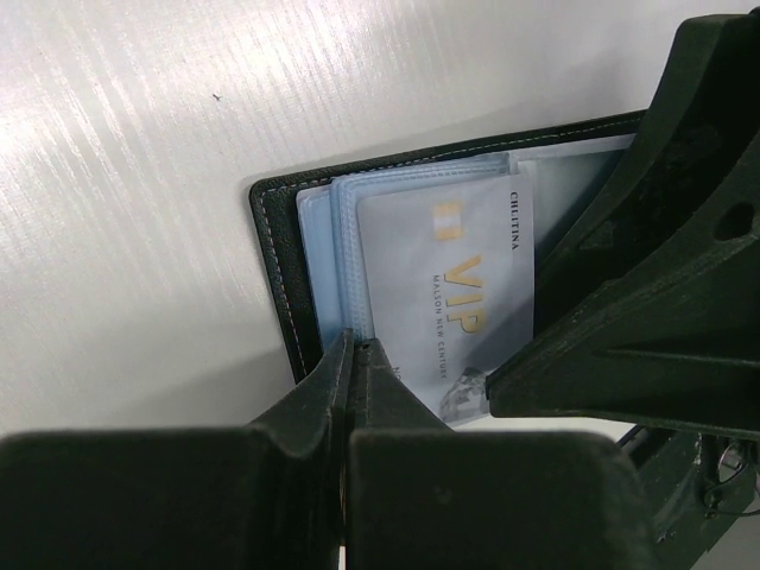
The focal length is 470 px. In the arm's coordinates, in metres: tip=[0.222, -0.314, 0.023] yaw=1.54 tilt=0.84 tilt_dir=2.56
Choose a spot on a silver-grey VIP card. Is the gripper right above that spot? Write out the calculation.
Silver-grey VIP card: at (447, 249)
Spot straight below the gripper: (349, 341)
Offset right in the image ≈ 0.022 m
Offset up in the image ≈ 0.032 m
Image right, in the arm's axes = (cos(yaw), sin(yaw)) = (cos(1.54), sin(1.54)) = (0.031, 1.000)
Image up, in the arm's axes = (-sin(yaw), cos(yaw)) = (-1.000, 0.031)
Move = offset right × image right + offset up × image up = 0.022 × (0.031, 1.000) + 0.032 × (-1.000, 0.031) = (-0.031, 0.023) m
Goal = tip + move = (0.222, -0.314) + (-0.031, 0.023) = (0.191, -0.291) m
Length of the move = √((-0.031)² + 0.023²) = 0.039 m
Lined up (within 0.02 m)? 0.039 ≥ 0.02, so no
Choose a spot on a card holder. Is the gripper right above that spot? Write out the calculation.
Card holder: at (273, 195)
Spot straight below the gripper: (349, 341)
Offset right in the image ≈ -0.024 m
Offset up in the image ≈ 0.048 m
Image right, in the arm's axes = (cos(yaw), sin(yaw)) = (cos(1.54), sin(1.54)) = (0.031, 1.000)
Image up, in the arm's axes = (-sin(yaw), cos(yaw)) = (-1.000, 0.031)
Move = offset right × image right + offset up × image up = -0.024 × (0.031, 1.000) + 0.048 × (-1.000, 0.031) = (-0.049, -0.023) m
Goal = tip + move = (0.222, -0.314) + (-0.049, -0.023) = (0.173, -0.337) m
Length of the move = √((-0.049)² + (-0.023)²) = 0.054 m
Lined up (within 0.02 m)? 0.054 ≥ 0.02, so no
